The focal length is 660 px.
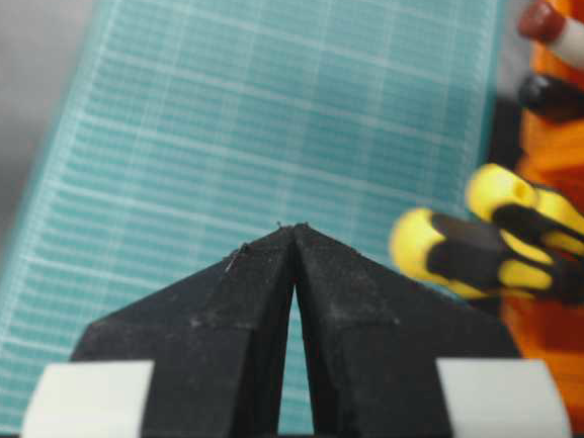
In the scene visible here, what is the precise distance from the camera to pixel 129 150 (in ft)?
1.389

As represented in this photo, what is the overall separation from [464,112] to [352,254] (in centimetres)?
37.2

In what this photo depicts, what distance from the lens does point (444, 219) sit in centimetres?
26.2

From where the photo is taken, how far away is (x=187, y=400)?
7.2cm

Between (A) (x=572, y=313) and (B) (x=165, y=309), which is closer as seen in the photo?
(B) (x=165, y=309)

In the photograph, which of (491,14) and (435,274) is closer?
(435,274)

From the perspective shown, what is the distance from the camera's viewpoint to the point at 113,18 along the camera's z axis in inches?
17.33

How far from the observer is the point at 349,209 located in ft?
1.444

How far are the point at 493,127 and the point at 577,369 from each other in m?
0.236

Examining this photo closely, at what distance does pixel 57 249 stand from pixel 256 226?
124mm

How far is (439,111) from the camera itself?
468 millimetres

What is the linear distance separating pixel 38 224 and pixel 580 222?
0.304 m

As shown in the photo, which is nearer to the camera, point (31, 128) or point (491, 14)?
point (31, 128)

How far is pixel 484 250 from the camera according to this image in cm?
26.0

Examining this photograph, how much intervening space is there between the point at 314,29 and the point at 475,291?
26.2 centimetres

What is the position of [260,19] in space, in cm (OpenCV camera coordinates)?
(-2.2, -14.0, 46.2)

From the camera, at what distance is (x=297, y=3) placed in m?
0.470

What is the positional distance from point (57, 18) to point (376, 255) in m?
0.263

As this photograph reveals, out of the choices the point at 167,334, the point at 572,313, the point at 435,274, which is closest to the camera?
the point at 167,334

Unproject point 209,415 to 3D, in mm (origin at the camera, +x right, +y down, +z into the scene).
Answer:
(-9, 21, 69)

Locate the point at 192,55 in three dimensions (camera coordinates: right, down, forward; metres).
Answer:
(-0.067, -0.111, 0.446)

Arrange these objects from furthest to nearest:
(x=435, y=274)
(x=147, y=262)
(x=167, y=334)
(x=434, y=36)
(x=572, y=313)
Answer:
(x=434, y=36)
(x=147, y=262)
(x=572, y=313)
(x=435, y=274)
(x=167, y=334)

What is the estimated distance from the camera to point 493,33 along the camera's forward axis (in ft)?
1.614
